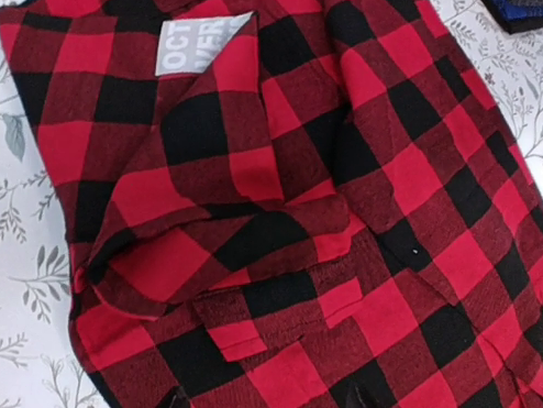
Checking the spot at pixel (x=341, y=91) against the spot at pixel (x=203, y=208), the one with less depth is the spot at pixel (x=203, y=208).
The actual distance between the grey neck label at (x=196, y=44) and the spot at pixel (x=416, y=283) is close to 0.224m.
From the spot at pixel (x=203, y=208) to the spot at pixel (x=457, y=359) it is 0.212m.
The grey neck label at (x=196, y=44) appears at a camera distance of 0.237m.
The distance of the spot at pixel (x=208, y=12) from the spot at pixel (x=384, y=308) is about 0.242m.
The actual distance between the spot at pixel (x=341, y=91) and the spot at pixel (x=42, y=242) is close to 0.222m.
